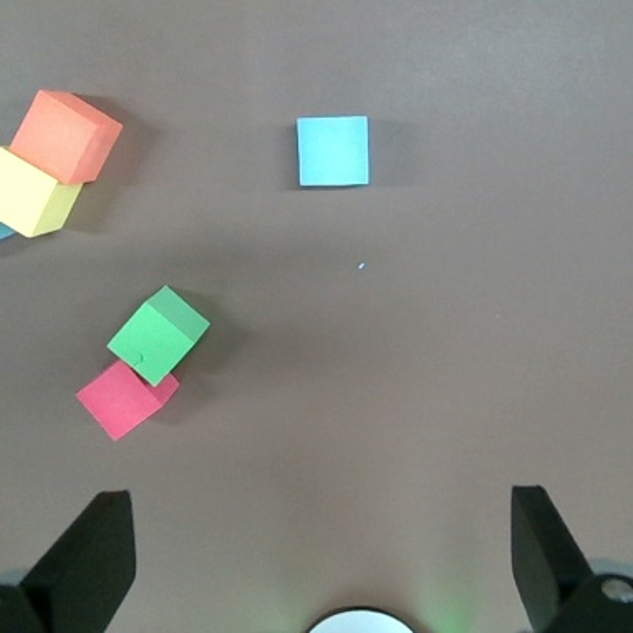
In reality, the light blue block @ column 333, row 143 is 2.3 inches wide.
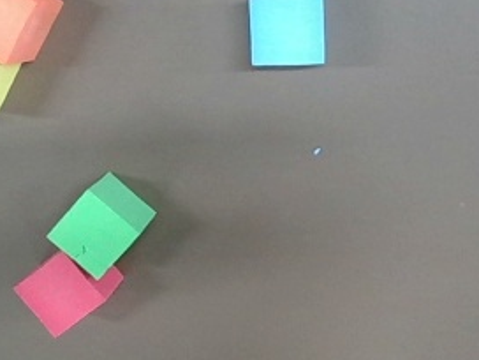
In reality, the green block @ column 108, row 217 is 3.1 inches wide.
